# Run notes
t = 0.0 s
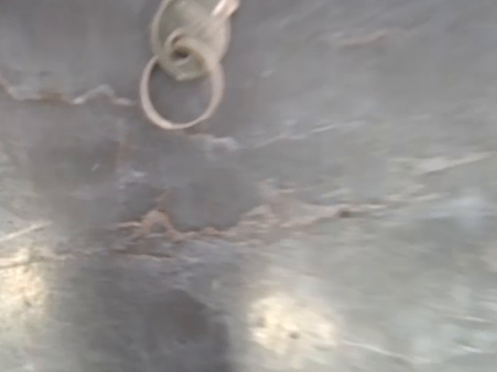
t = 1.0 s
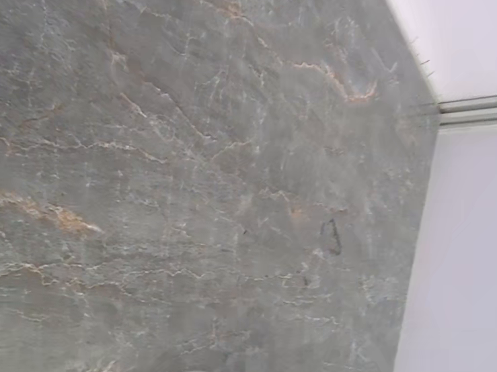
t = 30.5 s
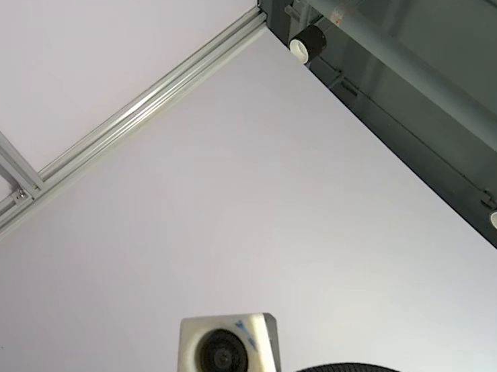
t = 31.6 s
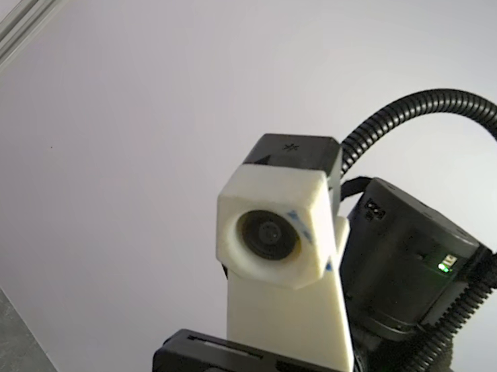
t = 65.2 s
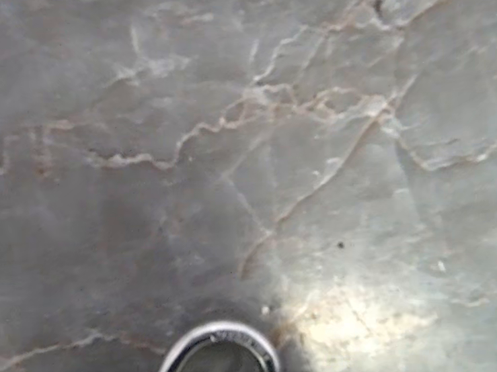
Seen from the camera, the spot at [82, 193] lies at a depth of 9.1 cm.
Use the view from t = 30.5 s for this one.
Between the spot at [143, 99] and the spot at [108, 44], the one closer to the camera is the spot at [108, 44].
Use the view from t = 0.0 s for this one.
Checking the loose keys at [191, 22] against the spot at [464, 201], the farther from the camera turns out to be the spot at [464, 201].
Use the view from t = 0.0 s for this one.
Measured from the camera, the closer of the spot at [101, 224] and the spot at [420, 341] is the spot at [101, 224].
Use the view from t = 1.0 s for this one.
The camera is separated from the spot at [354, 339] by 54.4 cm.
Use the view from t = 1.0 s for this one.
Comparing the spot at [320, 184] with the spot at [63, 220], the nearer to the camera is the spot at [63, 220].
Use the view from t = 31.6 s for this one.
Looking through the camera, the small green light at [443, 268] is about 22.0 cm away.
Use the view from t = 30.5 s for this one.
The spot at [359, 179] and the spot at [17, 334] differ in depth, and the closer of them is the spot at [17, 334].
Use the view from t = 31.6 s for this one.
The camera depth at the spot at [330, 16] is 74.8 cm.
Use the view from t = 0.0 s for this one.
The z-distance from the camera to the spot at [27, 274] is 9.4 cm.
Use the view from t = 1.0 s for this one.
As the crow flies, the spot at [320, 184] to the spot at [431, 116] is 32.9 cm.
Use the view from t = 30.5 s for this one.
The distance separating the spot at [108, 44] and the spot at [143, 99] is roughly 15.8 cm.
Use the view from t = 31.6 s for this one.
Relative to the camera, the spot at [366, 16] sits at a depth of 74.7 cm.
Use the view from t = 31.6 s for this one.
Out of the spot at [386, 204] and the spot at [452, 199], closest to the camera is the spot at [386, 204].
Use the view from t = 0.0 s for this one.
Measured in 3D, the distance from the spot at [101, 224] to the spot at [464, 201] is 8.3 cm.
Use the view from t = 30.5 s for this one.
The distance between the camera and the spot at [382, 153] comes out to 86.7 cm.
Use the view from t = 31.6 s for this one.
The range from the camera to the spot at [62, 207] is 74.1 cm.
